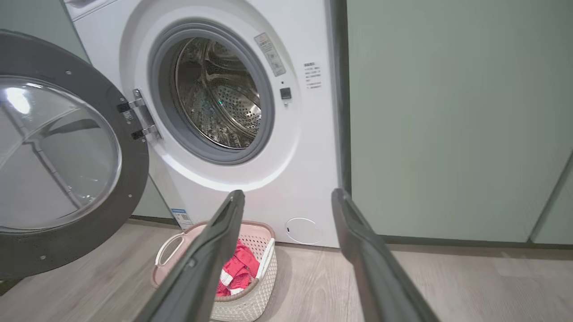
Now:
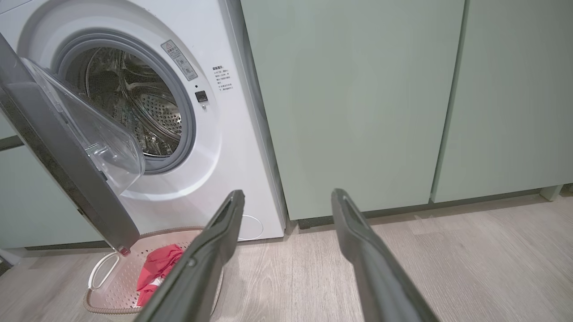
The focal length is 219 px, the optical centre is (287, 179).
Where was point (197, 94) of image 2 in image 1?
[282, 90]
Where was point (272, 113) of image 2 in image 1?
[358, 117]
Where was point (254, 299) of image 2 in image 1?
[306, 309]
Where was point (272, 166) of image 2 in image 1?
[344, 173]
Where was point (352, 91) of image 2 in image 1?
[461, 99]
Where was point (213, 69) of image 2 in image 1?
[304, 65]
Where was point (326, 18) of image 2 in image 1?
[446, 13]
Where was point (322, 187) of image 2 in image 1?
[398, 203]
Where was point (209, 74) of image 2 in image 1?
[299, 71]
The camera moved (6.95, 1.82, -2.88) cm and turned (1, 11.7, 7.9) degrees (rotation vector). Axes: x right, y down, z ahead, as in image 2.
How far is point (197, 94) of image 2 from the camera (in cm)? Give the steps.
Same point in image 1: (282, 90)
Lens distortion: small
Corrected for the turn = (282, 90) rotated by (-1, -11.7, -7.9) degrees = (224, 96)
Parallax in x = 224 - 197 = 27 px
Pixels from centre = 224 - 287 = -63 px
Depth = (focal length · move right - pixels from centre · move ahead) / parallax = (219 · 6.95 - (-63) · (-2.88)) / 27 = (1522.05 - 181.44) / 27 = 1340.61 / 27 = 49.7 cm
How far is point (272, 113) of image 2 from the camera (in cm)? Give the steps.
Same point in image 1: (358, 117)
Lens distortion: small
Corrected for the turn = (358, 117) rotated by (-1, -11.7, -7.9) degrees = (303, 118)
Parallax in x = 303 - 272 = 31 px
Pixels from centre = 303 - 287 = 16 px
Depth = (focal length · move right - pixels from centre · move ahead) / parallax = (219 · 6.95 - 16 · (-2.88)) / 31 = (1522.05 - (-46.08)) / 31 = 1568.13 / 31 = 50.6 cm
